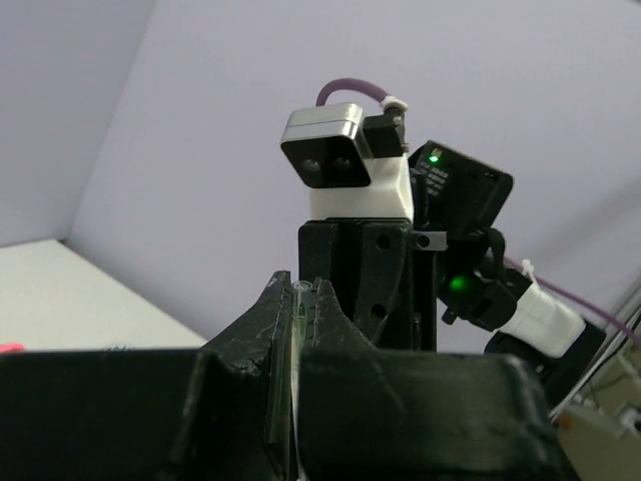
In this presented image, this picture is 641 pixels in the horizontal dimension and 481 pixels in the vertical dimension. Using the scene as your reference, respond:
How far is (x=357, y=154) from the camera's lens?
7.69 inches

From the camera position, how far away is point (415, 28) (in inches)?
25.80

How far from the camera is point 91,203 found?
86.3 cm

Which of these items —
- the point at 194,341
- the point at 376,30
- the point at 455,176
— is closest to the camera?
the point at 455,176

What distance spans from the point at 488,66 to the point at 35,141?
773 millimetres

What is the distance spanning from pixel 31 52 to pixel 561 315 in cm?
78.6

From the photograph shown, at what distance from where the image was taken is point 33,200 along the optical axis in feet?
2.419

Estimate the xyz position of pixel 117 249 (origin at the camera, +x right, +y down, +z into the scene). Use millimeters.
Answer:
(-450, 11, 867)

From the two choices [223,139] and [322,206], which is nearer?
[322,206]

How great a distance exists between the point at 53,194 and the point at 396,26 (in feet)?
2.362

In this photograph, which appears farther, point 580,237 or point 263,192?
point 263,192

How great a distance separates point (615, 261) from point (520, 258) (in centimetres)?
14.5

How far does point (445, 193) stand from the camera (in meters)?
0.258

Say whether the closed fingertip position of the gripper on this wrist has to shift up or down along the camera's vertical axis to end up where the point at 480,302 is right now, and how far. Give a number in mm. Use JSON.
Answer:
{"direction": "down", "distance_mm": 28}

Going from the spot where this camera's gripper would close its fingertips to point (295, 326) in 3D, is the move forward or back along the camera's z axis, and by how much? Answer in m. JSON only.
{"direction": "back", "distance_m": 0.034}

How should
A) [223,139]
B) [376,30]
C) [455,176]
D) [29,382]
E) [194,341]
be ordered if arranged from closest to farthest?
[29,382], [455,176], [376,30], [194,341], [223,139]

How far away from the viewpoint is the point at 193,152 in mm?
788

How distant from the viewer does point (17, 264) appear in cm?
64.8

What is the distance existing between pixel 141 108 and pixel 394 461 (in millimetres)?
899

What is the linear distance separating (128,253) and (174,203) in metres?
0.164

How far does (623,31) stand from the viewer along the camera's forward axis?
582 mm

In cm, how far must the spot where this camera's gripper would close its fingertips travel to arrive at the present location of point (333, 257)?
5.5

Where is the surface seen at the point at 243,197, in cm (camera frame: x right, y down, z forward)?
(-15.2, -9.2, 78.1)

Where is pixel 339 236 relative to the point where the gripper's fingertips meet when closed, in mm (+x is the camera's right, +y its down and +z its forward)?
(16, -20, 58)

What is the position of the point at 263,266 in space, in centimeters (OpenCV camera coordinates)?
(-11.4, 4.4, 79.7)

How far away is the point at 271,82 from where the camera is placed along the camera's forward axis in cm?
72.9
